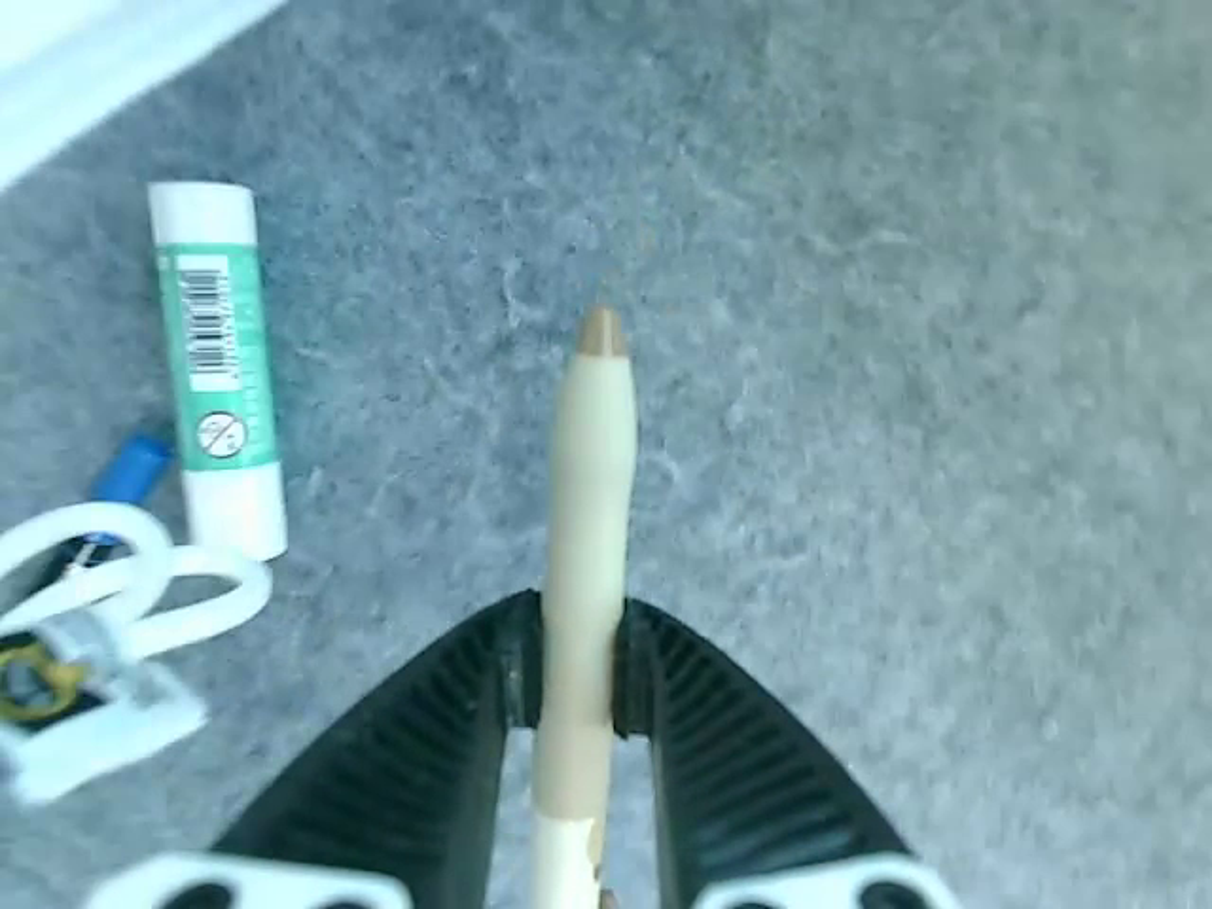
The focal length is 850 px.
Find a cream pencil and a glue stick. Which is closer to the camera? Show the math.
Cream pencil: at (589, 476), depth ≈ 11.6 cm
Glue stick: at (218, 362), depth ≈ 18.3 cm
Depths: 11.6 < 18.3
Answer: cream pencil
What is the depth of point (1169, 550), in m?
0.224
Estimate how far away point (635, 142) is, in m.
0.196
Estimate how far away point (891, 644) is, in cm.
22.4
